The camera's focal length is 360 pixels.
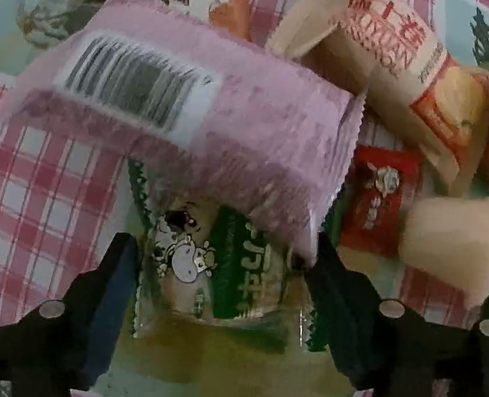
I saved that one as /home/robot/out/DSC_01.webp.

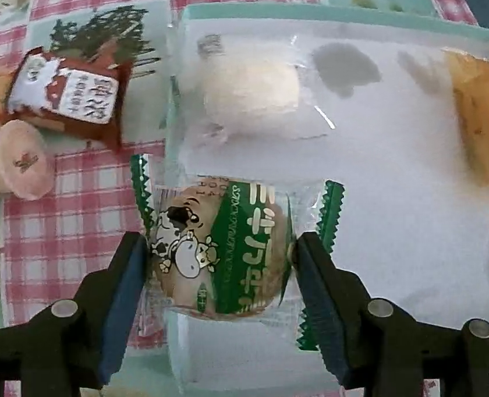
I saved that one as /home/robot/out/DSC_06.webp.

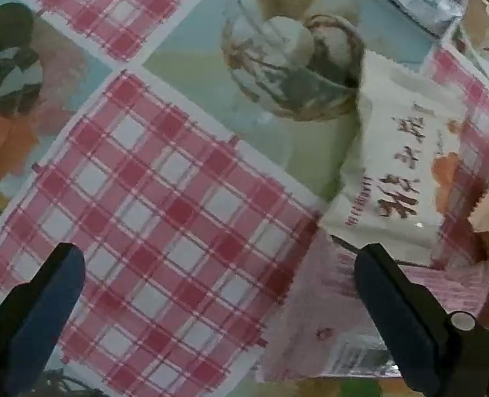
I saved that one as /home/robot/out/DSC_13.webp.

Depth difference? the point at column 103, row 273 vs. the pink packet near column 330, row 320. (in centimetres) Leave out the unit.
2.1
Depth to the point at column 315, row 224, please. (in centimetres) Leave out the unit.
15.4
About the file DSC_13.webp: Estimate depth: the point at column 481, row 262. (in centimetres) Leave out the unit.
15.1
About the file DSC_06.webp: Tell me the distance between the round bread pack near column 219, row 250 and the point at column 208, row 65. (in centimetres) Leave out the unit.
10.7
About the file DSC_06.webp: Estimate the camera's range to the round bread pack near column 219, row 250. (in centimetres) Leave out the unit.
11.0
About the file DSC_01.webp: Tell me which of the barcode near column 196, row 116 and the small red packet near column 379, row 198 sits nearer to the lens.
barcode
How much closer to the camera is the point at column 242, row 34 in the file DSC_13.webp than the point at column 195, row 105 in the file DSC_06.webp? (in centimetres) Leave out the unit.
2.9
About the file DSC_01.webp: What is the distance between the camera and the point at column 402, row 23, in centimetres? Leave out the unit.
10.3
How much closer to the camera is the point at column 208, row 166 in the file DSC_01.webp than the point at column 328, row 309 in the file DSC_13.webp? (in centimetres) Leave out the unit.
3.4
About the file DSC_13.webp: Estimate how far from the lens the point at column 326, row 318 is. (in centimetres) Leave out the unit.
12.2
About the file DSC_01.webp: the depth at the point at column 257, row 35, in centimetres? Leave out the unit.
14.4
